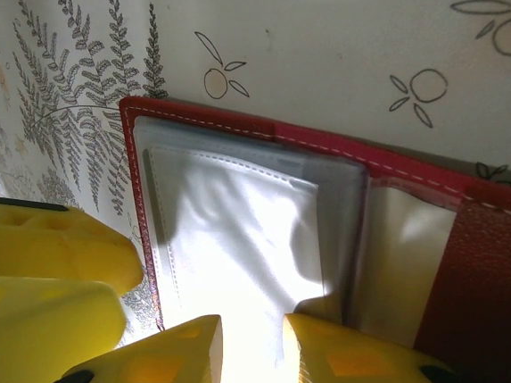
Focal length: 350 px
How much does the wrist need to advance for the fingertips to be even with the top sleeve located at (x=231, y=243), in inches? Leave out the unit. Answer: 0.5
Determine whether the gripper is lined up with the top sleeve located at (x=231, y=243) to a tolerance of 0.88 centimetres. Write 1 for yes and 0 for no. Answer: 0
